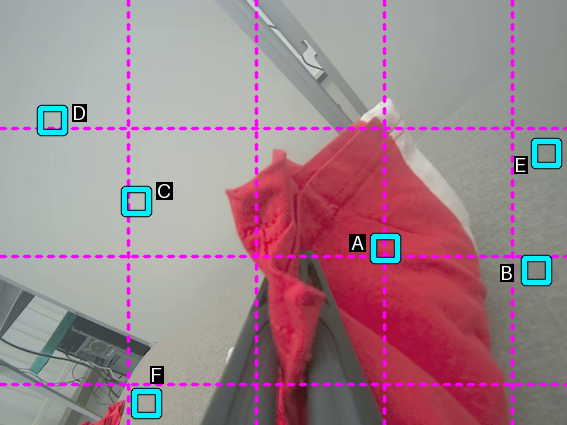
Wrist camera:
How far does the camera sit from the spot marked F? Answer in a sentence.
Looking through the camera, the spot marked F is about 16.0 inches away.
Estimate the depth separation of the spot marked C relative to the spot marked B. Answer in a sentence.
How much farther the spot marked C is than the spot marked B from the camera: 21.2 inches.
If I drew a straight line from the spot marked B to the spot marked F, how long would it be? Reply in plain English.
Straight-line distance, the spot marked B to the spot marked F: 19.4 inches.
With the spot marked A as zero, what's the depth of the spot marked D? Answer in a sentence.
The range offset of the spot marked D beyond the spot marked A is 18.4 inches.
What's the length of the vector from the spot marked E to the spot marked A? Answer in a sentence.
The Euclidean distance from the spot marked E to the spot marked A measures 5.8 inches.
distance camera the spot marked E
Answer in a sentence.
The spot marked E has a depth from the camera of 7.1 inches.
